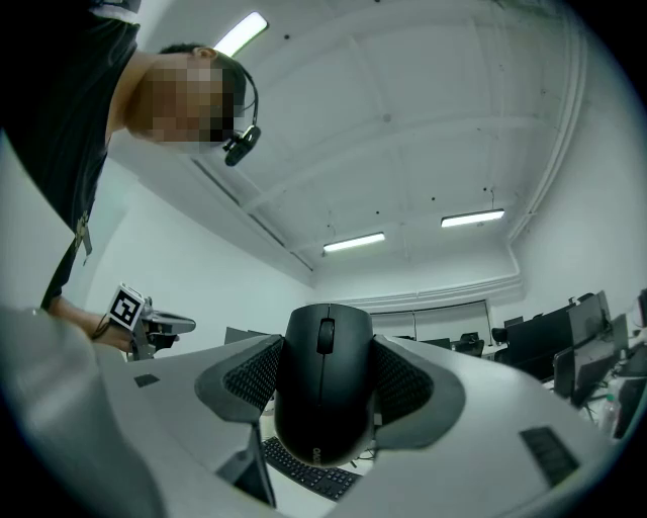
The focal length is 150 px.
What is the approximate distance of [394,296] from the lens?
317.6 centimetres

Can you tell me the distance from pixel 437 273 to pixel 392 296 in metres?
1.21

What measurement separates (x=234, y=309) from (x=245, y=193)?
7.421ft

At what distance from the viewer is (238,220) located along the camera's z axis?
2.81m

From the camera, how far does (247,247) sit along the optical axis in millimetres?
2891

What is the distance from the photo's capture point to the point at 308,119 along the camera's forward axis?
1.62 m

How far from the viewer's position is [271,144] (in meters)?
1.93

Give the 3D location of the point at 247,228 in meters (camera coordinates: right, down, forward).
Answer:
(-1.655, -0.660, 2.994)

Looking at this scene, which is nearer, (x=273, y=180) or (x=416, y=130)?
(x=416, y=130)

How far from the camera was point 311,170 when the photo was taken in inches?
83.98

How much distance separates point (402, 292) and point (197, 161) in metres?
4.89

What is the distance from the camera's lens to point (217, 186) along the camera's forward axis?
243.8cm

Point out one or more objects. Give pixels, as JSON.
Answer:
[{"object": "mouse", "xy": [321, 406]}]

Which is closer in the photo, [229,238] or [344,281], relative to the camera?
[229,238]

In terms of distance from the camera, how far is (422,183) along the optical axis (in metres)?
2.22

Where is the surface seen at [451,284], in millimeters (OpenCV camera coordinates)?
(2803, 567, 2824)

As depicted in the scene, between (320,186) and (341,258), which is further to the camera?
(341,258)

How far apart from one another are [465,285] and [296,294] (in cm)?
393.8
